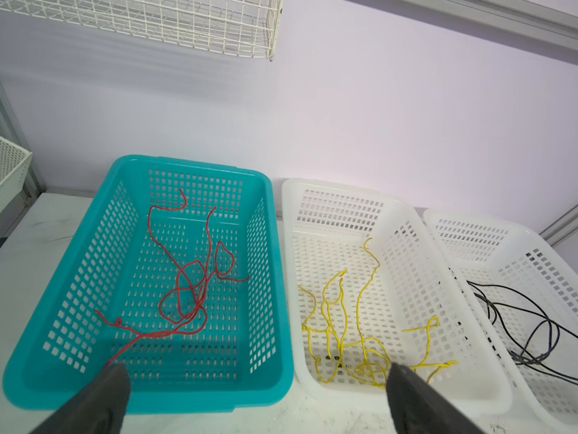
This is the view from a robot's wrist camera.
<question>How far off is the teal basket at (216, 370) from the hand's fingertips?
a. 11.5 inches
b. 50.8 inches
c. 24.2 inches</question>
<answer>a.</answer>
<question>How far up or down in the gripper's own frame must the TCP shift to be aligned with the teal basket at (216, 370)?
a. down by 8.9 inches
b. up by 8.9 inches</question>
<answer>a.</answer>
